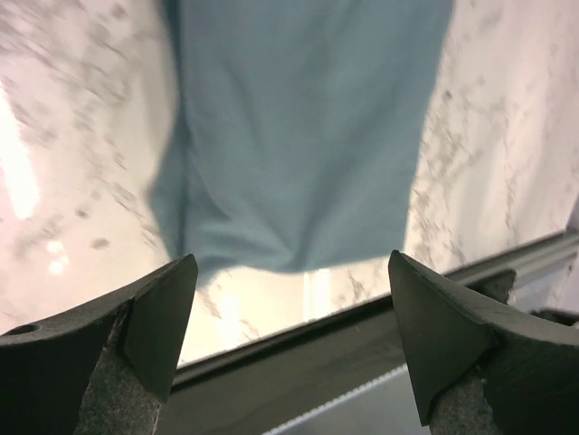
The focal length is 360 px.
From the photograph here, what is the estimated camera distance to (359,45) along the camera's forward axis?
26.2 centimetres

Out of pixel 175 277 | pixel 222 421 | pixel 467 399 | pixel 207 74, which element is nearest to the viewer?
pixel 467 399

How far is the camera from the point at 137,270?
0.272m

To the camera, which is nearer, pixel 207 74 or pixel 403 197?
pixel 207 74

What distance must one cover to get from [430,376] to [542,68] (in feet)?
1.475

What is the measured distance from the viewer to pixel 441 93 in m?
0.348

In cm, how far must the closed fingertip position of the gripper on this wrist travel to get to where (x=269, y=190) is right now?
14.0

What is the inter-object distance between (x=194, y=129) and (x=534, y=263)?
0.594m

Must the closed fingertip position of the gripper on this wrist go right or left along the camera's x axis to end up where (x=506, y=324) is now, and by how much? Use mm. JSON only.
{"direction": "right", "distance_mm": 47}

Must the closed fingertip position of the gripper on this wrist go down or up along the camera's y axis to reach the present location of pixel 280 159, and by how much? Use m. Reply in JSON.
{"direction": "up", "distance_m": 0.065}

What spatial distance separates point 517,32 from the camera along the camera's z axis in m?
0.365

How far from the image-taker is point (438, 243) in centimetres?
44.2

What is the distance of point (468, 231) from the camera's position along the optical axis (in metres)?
0.464

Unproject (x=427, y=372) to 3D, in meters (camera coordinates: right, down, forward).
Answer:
(0.040, 0.046, 0.107)

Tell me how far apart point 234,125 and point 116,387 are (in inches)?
7.91

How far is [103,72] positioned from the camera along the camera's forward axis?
21.4 cm

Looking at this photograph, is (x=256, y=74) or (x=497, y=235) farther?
(x=497, y=235)

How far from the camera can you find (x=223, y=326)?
1.090 ft

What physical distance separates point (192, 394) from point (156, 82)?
284 mm

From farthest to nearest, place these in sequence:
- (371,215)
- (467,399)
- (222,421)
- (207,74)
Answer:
1. (222,421)
2. (371,215)
3. (207,74)
4. (467,399)

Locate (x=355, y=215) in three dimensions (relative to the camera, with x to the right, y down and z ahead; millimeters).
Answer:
(54, -3, 318)

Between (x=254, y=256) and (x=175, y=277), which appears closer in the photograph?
(x=175, y=277)

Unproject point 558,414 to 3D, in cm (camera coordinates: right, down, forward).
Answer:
(4.3, 3.2, 5.8)

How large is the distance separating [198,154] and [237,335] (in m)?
0.183

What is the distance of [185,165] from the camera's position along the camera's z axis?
259 mm

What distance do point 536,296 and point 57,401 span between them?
0.769 metres

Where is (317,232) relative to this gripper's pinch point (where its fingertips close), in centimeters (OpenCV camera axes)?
(2.2, -0.7, 16.0)
